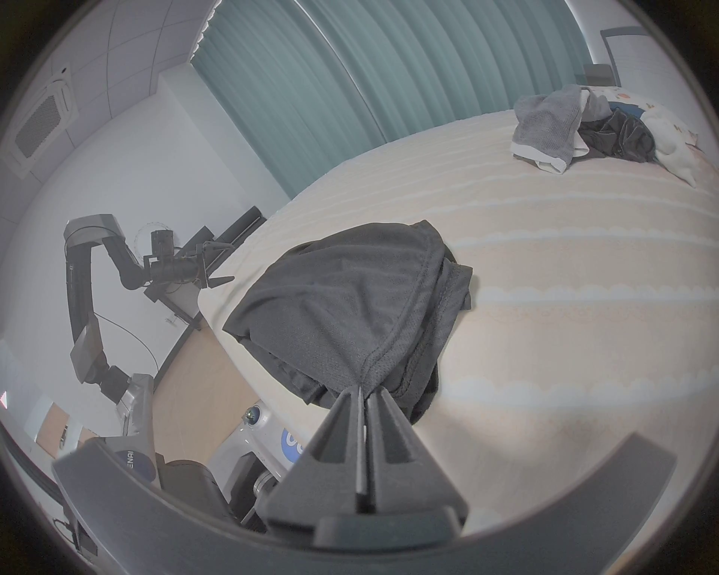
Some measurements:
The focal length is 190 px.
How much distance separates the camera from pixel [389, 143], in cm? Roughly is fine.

108 centimetres.

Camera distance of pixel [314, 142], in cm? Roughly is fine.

167 centimetres.

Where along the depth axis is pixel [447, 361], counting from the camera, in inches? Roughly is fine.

5 inches.

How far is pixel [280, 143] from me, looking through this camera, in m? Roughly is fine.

1.81 metres.

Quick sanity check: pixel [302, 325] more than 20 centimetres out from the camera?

Nope.

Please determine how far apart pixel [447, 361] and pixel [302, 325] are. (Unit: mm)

117 millimetres.

